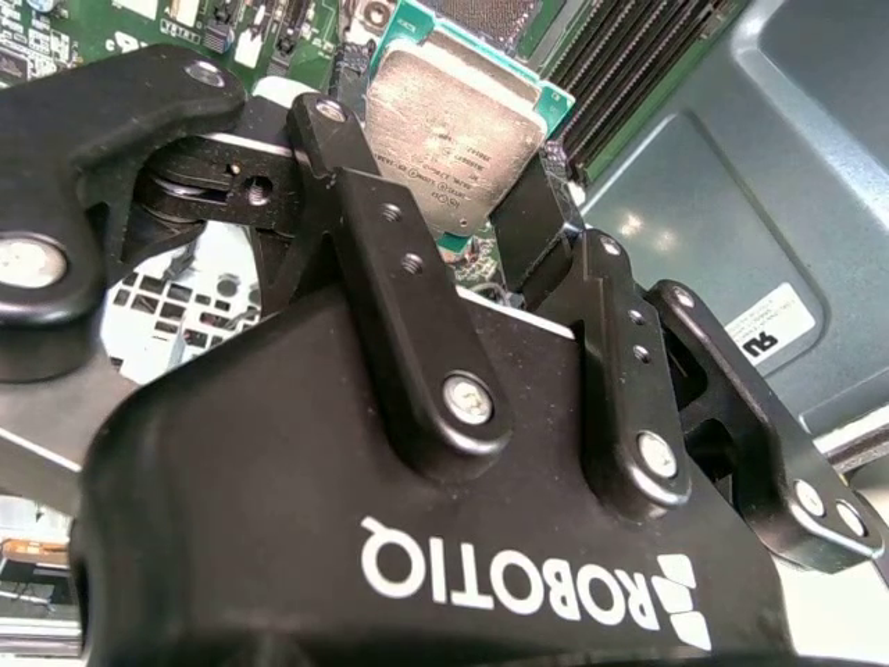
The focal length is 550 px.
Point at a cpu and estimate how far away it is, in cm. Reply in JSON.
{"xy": [453, 111], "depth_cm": 14.6}
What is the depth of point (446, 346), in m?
0.075
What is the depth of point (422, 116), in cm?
14.7
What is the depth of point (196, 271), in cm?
26.6
